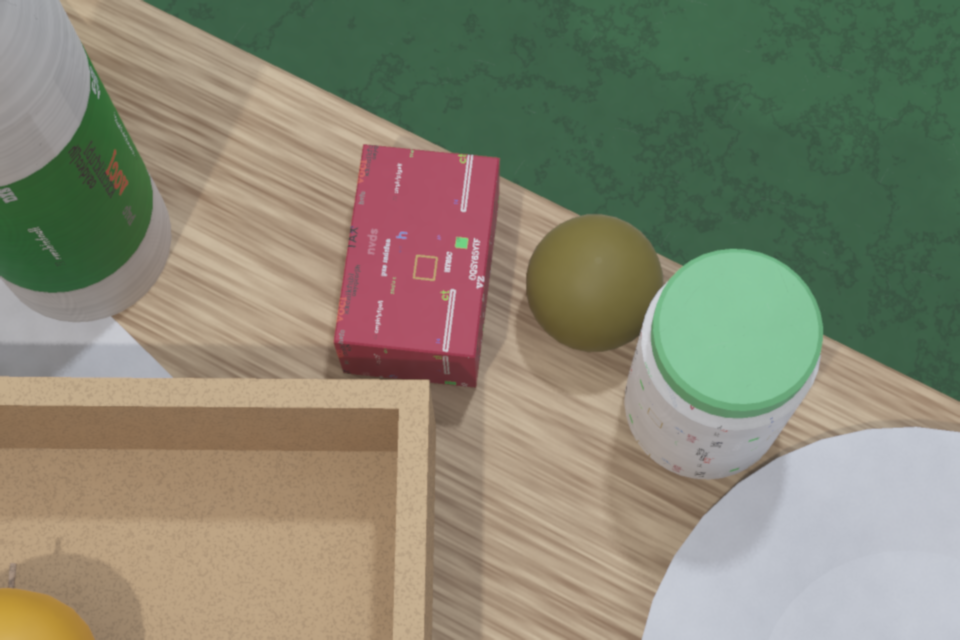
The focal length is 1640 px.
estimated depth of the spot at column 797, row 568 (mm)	662
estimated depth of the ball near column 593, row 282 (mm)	648
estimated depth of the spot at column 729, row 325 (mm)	585
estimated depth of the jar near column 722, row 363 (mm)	581
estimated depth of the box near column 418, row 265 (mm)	660
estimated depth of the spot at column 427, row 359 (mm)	659
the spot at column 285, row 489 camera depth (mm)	678
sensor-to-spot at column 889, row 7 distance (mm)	1606
